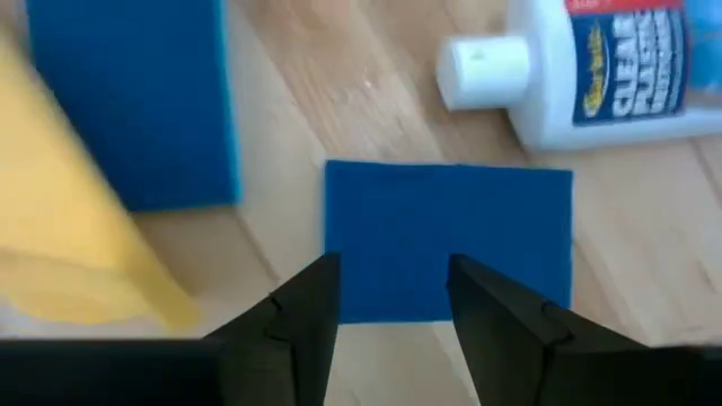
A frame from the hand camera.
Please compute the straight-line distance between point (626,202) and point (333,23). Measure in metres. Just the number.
0.158

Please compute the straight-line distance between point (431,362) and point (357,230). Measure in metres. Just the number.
0.068

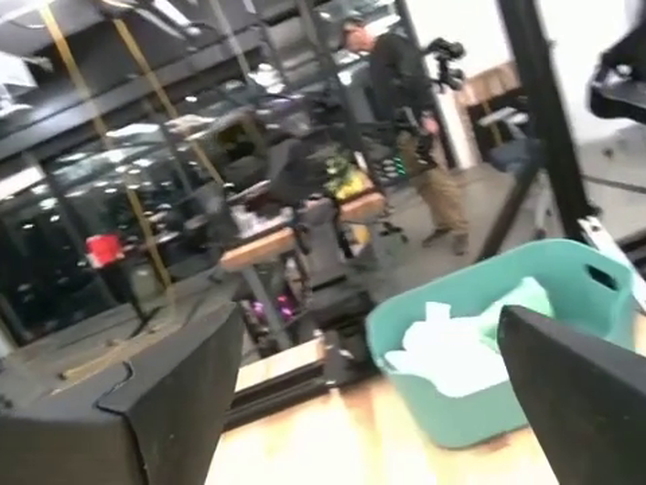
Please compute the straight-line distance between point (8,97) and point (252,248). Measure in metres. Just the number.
3.494

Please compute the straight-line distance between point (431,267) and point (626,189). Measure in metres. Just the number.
1.475

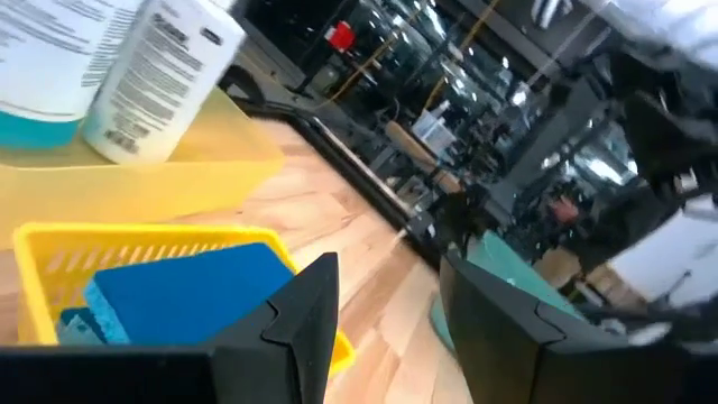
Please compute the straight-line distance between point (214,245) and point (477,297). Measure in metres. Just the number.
0.200

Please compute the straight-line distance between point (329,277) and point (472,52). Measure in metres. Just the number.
4.788

